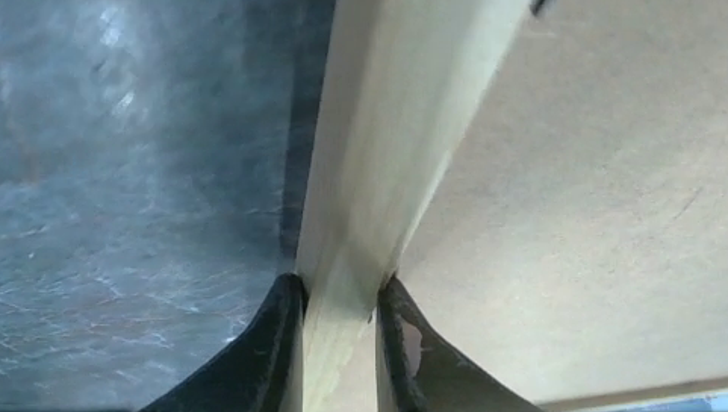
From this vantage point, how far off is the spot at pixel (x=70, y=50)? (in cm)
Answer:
approximately 7.8 cm
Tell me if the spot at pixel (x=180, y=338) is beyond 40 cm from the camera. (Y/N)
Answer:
N
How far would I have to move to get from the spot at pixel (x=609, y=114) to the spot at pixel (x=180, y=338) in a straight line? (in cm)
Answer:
approximately 13.3 cm
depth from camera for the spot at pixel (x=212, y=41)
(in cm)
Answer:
approximately 8.0 cm
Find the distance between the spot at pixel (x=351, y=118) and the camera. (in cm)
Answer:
approximately 10.0 cm
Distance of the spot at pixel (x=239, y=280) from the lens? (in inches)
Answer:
approximately 6.1 in
